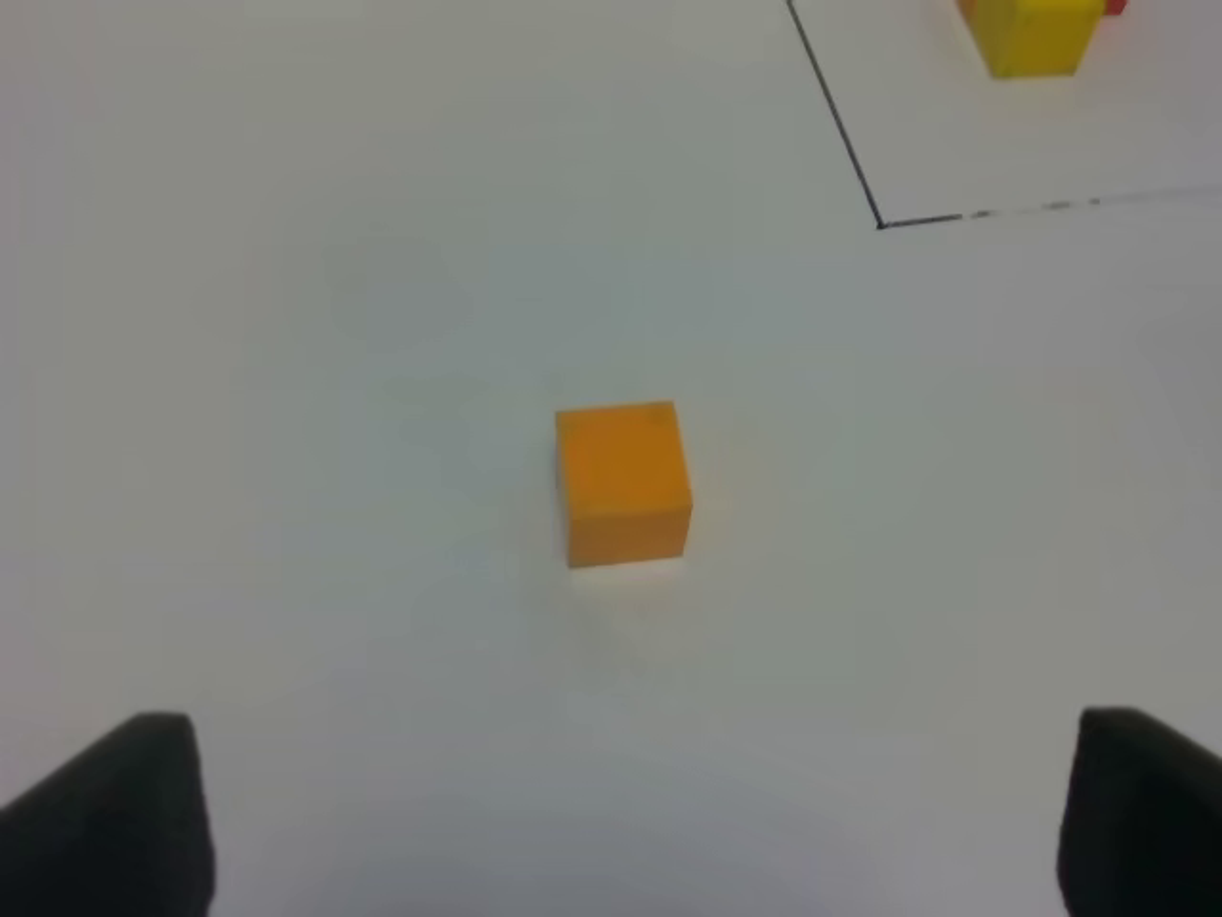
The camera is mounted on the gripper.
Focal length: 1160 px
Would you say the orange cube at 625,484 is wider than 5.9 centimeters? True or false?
false
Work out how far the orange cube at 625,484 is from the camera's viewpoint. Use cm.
36.0
